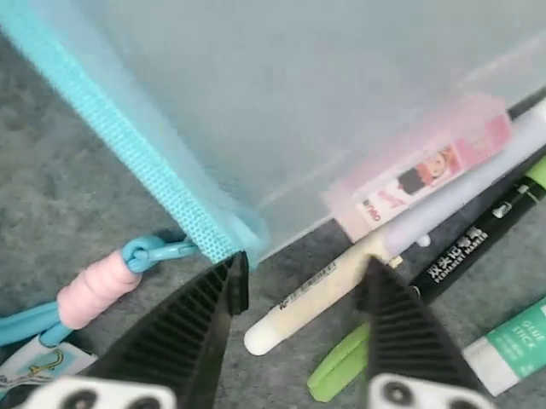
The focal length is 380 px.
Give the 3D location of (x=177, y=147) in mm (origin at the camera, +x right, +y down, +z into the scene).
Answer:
(-34, -19, 125)

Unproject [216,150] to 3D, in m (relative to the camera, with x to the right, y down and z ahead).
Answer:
(-0.021, -0.018, 0.126)

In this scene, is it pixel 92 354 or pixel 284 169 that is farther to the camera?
pixel 92 354

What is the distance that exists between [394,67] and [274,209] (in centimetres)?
6.0

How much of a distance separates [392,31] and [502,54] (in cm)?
3.6

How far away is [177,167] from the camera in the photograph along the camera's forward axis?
0.126 metres

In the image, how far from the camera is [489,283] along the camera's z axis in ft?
0.491

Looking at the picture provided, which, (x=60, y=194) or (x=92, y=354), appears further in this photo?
(x=92, y=354)

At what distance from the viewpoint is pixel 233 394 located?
0.529 feet

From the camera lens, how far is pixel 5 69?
0.376 ft

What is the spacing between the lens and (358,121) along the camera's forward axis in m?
0.125

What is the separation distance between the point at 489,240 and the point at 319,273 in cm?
6.1

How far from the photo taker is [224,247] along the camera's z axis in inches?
4.92

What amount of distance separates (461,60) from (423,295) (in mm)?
82

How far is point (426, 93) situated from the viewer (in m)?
0.124

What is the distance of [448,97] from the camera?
0.124 meters

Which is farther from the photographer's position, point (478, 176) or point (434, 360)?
point (478, 176)

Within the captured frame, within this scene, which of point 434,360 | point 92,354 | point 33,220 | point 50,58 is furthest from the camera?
point 92,354

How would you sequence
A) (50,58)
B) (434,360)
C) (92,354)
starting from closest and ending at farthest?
(434,360)
(50,58)
(92,354)

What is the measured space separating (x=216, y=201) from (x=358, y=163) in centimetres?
5.0

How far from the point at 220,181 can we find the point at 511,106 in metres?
0.099

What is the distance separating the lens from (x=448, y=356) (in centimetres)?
8.6

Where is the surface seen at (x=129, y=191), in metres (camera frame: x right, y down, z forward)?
(-0.051, -0.005, 0.129)
